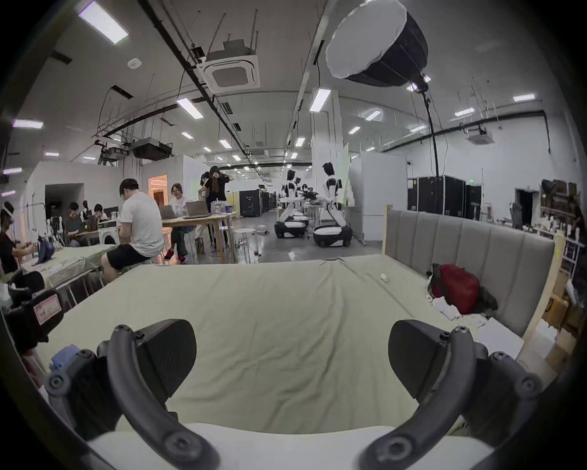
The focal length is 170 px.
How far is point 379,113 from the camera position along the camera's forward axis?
5627 millimetres

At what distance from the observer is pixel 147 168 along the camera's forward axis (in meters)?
5.473

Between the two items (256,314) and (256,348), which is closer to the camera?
(256,348)

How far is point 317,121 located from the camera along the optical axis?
5.347 m

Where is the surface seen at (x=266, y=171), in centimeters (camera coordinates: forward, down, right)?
(770.6, -298.5, -126.2)

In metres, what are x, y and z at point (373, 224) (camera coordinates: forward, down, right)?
(3.066, -0.200, 1.501)

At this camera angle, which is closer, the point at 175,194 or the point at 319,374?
the point at 319,374

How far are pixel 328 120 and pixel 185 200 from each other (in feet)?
17.771

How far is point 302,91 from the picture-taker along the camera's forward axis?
12.645 ft

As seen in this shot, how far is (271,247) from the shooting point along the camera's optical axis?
10.758ft

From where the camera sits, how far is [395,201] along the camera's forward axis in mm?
2938

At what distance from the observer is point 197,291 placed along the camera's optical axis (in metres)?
0.763

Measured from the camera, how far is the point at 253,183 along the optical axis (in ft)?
25.638

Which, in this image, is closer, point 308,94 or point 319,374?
point 319,374

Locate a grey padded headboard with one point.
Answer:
(470,241)

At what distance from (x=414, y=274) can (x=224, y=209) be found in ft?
7.536

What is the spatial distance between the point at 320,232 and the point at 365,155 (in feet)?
5.452

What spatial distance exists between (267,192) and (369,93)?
6.068 meters

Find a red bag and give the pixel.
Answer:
[455,285]
